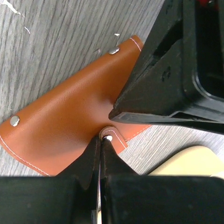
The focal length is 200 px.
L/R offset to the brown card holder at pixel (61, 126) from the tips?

Left: 24 millimetres

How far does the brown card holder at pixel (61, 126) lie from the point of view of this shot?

132 millimetres

